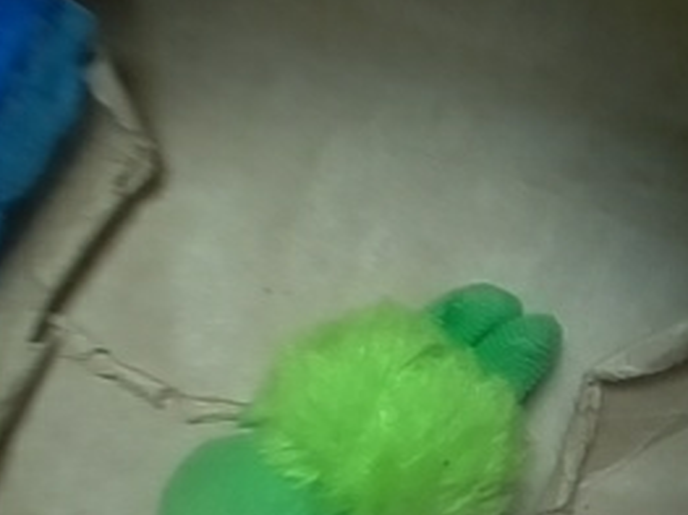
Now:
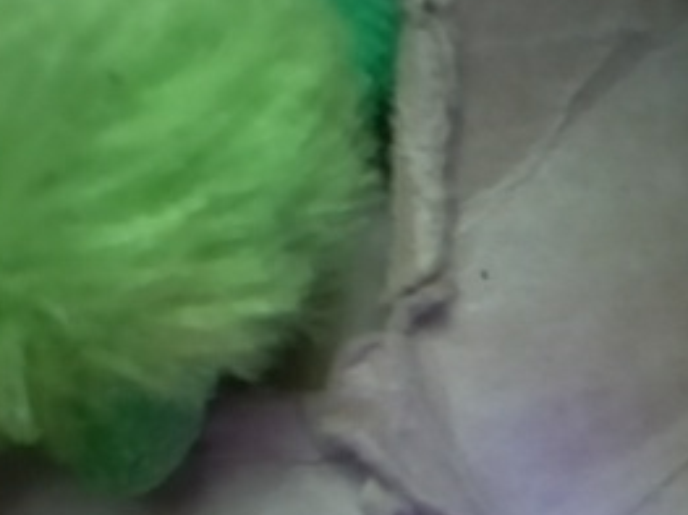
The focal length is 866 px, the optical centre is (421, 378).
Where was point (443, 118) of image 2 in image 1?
[585, 443]
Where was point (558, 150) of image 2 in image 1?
[636, 460]
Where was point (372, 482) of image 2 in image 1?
out of view
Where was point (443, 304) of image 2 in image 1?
out of view
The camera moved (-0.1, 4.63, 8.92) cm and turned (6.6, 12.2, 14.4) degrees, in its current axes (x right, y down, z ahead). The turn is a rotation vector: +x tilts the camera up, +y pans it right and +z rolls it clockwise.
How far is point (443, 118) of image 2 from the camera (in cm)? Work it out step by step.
Same point in image 1: (585, 443)
Lens distortion: small
Without the rotation = (585, 443) rotated by (-6.6, -12.2, -14.4) degrees = (425, 522)
Parallax in y = 522 - 118 = 404 px
Pixels from centre = 522 - 378 = 144 px
Depth = (focal length · move down - pixels from centre · move ahead) / parallax = (866 · 4.63 - 144 · 8.92) / 404 = (4009.58 - 1284.48) / 404 = 2725.1 / 404 = 6.7 cm
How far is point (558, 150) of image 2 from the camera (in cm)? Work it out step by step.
Same point in image 1: (636, 460)
Lens distortion: small
Without the rotation = (636, 460) rotated by (-6.6, -12.2, -14.4) degrees = (476, 525)
Parallax in y = 525 - 150 = 375 px
Pixels from centre = 525 - 378 = 147 px
Depth = (focal length · move down - pixels from centre · move ahead) / parallax = (866 · 4.63 - 147 · 8.92) / 375 = (4009.58 - 1311.24) / 375 = 2698.34 / 375 = 7.2 cm
